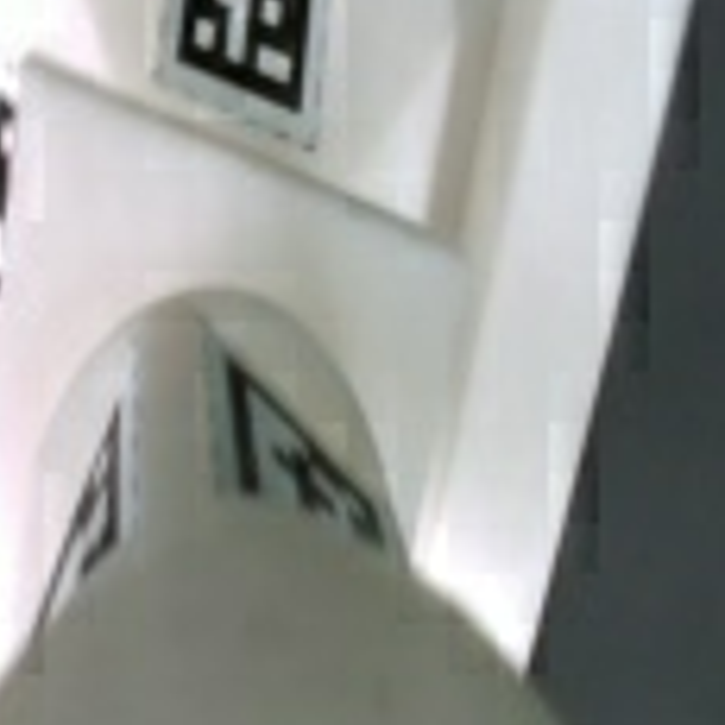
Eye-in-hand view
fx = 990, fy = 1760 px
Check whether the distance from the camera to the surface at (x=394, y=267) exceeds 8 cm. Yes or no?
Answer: Yes.
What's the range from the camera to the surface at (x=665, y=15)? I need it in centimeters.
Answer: Roughly 15.5 cm.
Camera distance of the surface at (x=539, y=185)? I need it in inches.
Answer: Roughly 6.3 in.
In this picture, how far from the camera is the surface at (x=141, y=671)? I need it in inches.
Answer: Roughly 2.6 in.
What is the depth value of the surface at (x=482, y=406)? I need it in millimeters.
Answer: Roughly 167 mm.
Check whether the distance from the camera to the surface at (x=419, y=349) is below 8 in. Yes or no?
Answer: Yes.
